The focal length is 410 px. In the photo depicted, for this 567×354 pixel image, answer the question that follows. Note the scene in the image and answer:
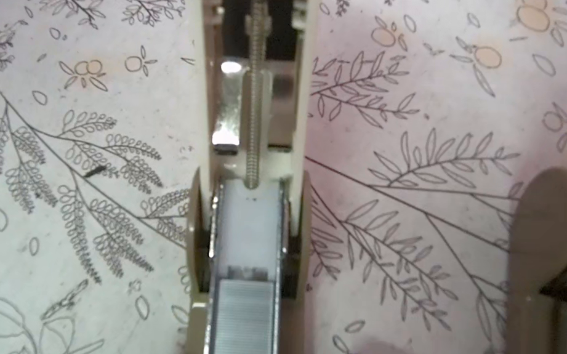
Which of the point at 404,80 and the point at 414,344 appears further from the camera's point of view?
the point at 404,80

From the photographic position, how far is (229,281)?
8.8 centimetres

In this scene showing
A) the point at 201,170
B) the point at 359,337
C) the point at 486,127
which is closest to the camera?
the point at 201,170

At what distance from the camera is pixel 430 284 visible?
112 mm

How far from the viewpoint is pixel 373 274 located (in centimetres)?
11.2

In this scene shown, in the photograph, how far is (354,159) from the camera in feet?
0.40

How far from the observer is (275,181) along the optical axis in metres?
0.09

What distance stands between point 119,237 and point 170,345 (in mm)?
30

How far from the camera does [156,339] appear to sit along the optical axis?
4.09 inches

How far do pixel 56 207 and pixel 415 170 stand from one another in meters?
0.10

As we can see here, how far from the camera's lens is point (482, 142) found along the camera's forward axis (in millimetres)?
127

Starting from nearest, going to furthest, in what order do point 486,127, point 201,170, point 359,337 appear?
point 201,170
point 359,337
point 486,127

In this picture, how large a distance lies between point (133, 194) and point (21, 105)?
0.156 ft

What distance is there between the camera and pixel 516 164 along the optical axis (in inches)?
4.92

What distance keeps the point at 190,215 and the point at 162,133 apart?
0.04m

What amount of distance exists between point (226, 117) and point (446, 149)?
0.07 meters

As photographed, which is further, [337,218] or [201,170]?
[337,218]

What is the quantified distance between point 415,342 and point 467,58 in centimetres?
8.5

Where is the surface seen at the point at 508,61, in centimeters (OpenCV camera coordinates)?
(7.3, -3.6, 13.7)

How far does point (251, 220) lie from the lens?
9.1cm

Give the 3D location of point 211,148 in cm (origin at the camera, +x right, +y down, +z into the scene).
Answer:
(-1.5, -0.6, 8.3)

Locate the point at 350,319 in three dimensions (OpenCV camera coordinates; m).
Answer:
(0.016, 0.033, 0.108)

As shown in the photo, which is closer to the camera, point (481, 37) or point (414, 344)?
point (414, 344)
